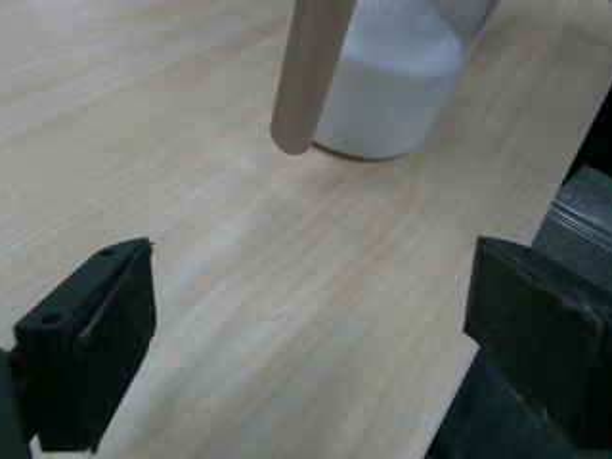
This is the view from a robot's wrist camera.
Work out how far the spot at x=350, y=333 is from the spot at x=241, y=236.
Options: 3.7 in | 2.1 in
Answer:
2.1 in
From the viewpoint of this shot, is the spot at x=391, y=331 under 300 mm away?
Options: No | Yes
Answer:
Yes
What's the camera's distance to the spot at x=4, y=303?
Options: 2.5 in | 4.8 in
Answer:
4.8 in
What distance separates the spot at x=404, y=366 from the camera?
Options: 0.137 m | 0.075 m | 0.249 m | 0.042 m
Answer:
0.137 m
